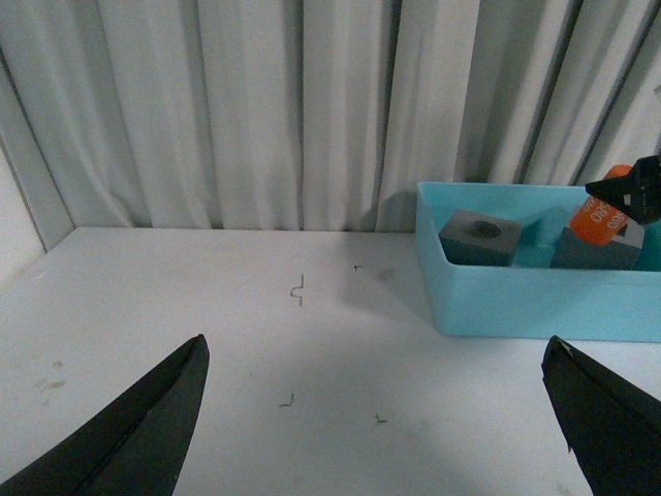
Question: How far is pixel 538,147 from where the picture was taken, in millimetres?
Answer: Roughly 610 mm from the viewpoint.

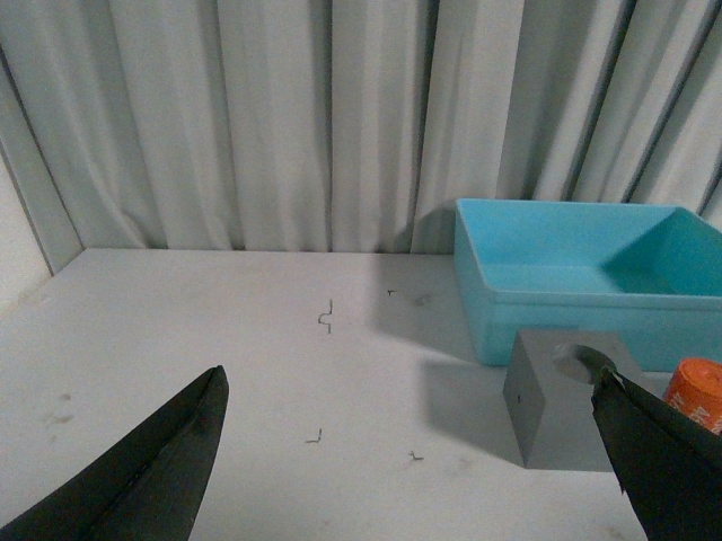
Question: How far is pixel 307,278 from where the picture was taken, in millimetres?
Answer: Roughly 629 mm from the viewpoint.

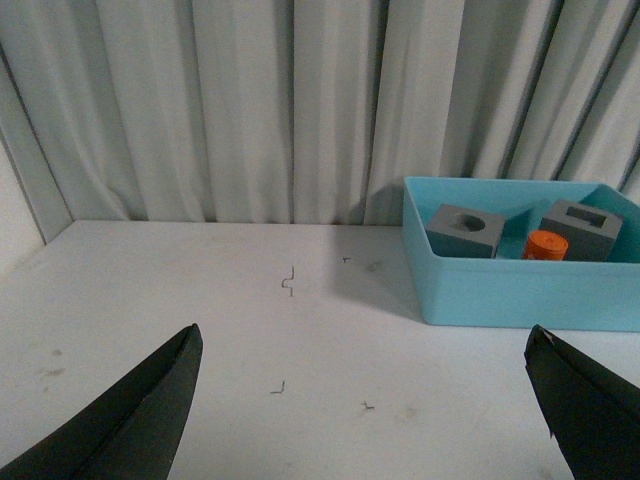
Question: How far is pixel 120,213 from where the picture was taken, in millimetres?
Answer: Roughly 687 mm from the viewpoint.

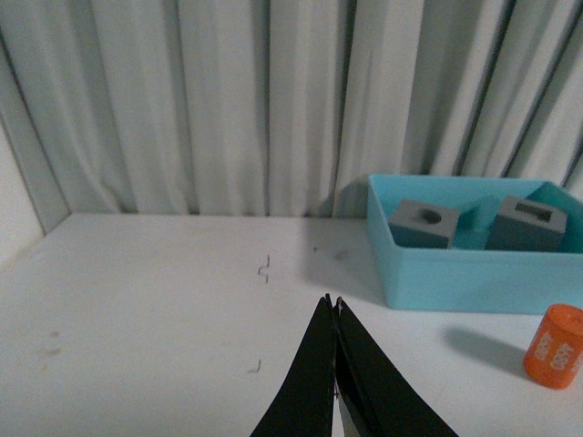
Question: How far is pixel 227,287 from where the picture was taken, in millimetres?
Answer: Roughly 524 mm from the viewpoint.

